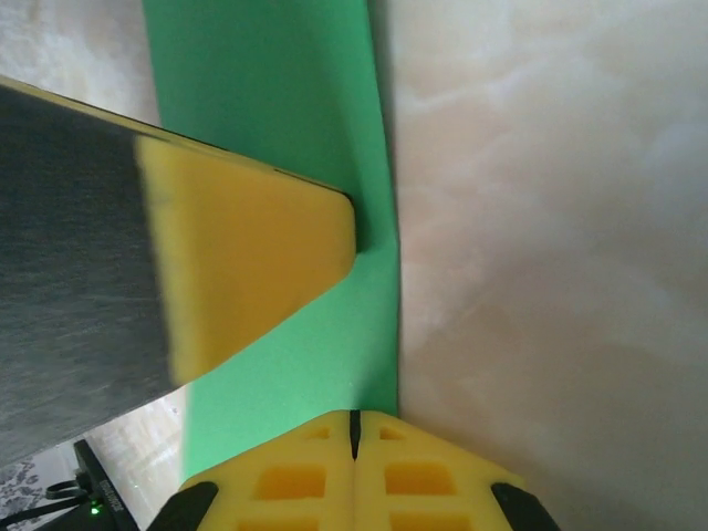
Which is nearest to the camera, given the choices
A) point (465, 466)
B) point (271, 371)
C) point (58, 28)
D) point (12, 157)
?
point (12, 157)

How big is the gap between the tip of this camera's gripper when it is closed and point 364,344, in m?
0.019

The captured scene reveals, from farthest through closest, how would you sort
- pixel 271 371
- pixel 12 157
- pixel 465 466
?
pixel 271 371 > pixel 465 466 > pixel 12 157

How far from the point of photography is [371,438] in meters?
0.077

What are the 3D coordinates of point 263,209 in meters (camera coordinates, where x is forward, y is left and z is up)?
(0.067, 0.014, 0.009)

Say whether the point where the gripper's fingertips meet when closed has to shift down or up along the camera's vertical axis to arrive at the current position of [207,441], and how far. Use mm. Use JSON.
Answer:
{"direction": "down", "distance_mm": 34}

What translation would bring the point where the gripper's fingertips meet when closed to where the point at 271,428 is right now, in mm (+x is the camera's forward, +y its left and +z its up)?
(37, 25, -12)

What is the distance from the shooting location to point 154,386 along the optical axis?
6.1cm

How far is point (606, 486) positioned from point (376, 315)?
0.048 metres

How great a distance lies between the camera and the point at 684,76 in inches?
1.85

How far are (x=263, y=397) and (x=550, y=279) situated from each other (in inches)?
3.72

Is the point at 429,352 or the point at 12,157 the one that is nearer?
the point at 12,157

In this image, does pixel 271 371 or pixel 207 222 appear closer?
pixel 207 222

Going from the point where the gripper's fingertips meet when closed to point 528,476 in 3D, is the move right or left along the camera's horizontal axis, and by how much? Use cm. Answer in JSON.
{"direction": "right", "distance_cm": 2.9}

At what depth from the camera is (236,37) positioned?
0.102m

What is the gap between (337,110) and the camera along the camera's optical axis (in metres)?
0.084

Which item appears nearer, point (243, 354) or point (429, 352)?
point (429, 352)

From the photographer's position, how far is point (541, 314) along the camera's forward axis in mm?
65

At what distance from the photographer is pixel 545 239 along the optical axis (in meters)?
0.062

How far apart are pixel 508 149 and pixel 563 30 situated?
16 millimetres

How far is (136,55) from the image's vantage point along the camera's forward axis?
141 millimetres

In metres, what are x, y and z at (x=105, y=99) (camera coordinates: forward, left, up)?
(0.169, 0.098, 0.067)

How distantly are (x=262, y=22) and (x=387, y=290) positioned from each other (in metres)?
0.064

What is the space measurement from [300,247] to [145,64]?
0.107 meters

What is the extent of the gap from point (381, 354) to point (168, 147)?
57mm

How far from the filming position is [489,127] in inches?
2.51

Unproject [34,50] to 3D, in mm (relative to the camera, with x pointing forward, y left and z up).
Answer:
(224, 166, 114)
